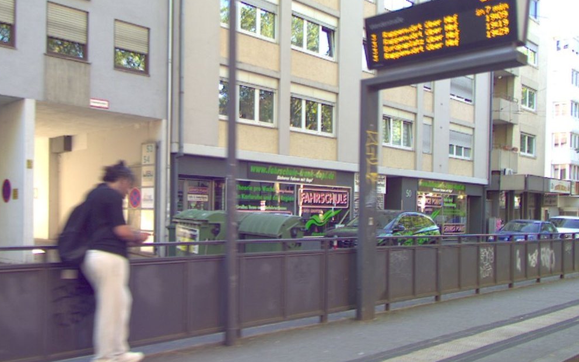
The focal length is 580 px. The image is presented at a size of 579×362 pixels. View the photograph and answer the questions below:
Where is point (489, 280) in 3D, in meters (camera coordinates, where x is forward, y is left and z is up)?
(10.42, -3.27, -1.63)

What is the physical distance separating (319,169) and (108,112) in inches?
358

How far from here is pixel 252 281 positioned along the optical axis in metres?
5.88

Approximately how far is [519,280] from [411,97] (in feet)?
53.5

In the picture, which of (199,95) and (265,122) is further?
(265,122)

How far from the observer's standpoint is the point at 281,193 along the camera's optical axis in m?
24.8

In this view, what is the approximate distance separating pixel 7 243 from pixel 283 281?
3.13m

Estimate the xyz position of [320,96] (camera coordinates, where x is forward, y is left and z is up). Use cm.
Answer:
(2224, -105, 299)

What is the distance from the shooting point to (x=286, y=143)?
66.8ft

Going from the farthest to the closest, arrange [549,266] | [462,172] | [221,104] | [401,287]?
[462,172]
[221,104]
[549,266]
[401,287]

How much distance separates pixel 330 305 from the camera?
688 cm

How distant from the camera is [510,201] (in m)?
36.6

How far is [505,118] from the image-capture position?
119 ft

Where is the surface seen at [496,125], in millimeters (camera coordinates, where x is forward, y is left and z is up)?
(36858, -11749, 3051)

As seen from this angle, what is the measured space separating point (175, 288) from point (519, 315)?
450cm

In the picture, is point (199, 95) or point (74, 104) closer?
point (74, 104)

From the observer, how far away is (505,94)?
37.0 meters

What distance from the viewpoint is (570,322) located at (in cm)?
704

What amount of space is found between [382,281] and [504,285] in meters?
4.26

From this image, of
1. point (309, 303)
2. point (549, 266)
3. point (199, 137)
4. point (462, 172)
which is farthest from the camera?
point (462, 172)

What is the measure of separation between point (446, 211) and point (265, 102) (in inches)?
514

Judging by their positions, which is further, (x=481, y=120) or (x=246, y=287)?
(x=481, y=120)

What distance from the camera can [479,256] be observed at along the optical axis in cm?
1007
